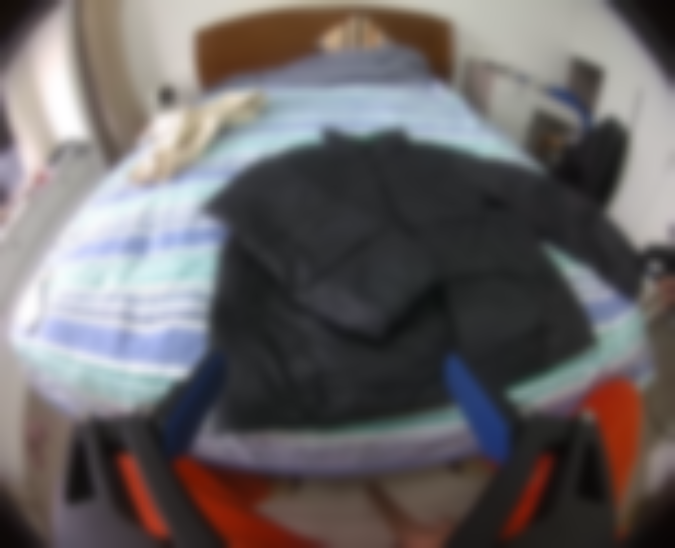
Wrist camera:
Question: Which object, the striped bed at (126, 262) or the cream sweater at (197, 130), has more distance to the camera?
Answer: The cream sweater

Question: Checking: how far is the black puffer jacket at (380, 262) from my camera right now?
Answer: Roughly 25.6 centimeters

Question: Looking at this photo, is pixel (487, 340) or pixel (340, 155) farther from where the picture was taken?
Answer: Pixel (340, 155)

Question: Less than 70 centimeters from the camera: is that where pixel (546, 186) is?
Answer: Yes

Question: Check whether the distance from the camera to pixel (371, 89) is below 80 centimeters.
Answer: No

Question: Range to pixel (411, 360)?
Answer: Roughly 21.7 centimeters

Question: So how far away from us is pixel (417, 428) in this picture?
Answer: Roughly 22.1 centimeters

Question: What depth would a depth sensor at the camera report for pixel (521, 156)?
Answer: Roughly 63.4 centimeters

